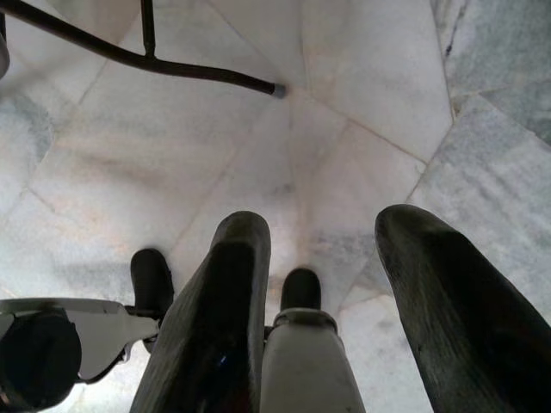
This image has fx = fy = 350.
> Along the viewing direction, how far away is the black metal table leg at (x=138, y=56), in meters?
Around 0.484 m.
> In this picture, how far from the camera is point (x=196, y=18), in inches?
Around 26.1 in.
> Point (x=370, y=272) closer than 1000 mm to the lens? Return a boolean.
True
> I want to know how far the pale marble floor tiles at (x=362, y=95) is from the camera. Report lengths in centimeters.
Around 64.7 cm.
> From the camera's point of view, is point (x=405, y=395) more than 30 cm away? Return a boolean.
True
